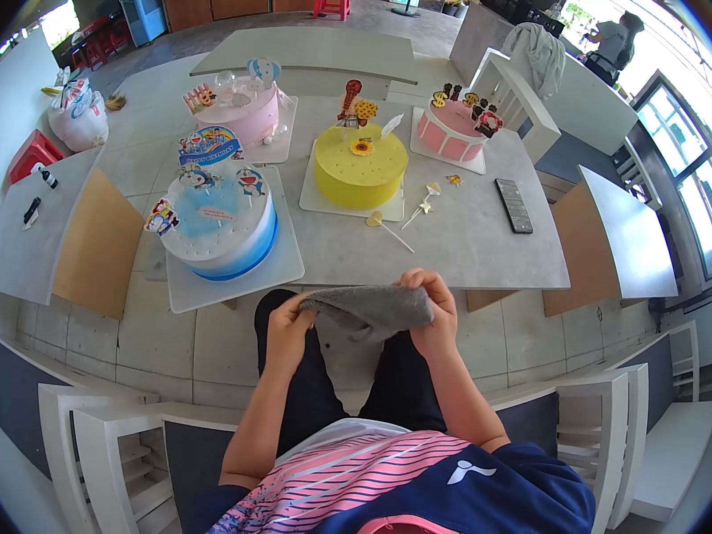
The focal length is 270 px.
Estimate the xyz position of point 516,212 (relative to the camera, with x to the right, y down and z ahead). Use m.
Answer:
(0.399, -0.138, 0.589)

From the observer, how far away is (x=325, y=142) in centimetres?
49.2

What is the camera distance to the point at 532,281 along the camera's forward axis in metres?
0.541

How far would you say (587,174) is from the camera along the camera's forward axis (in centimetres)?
76.3

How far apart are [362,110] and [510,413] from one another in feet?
2.888

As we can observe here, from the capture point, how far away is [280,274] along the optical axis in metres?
0.472

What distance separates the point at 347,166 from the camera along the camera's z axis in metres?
0.476

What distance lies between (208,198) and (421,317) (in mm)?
375

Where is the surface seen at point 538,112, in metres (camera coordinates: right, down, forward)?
(0.708, -0.609, 0.764)

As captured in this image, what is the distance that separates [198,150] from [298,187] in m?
0.223

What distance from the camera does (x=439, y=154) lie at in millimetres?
623

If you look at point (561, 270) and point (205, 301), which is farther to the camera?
point (561, 270)

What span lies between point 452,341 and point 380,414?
30.6cm

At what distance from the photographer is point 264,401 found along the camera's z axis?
29.3cm

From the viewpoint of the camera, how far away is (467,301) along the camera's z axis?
100.0 centimetres

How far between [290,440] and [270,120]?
655 millimetres

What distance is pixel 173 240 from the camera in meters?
0.364

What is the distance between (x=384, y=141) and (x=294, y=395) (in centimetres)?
51.0

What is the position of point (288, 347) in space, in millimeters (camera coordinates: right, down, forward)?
(-80, 95, 307)
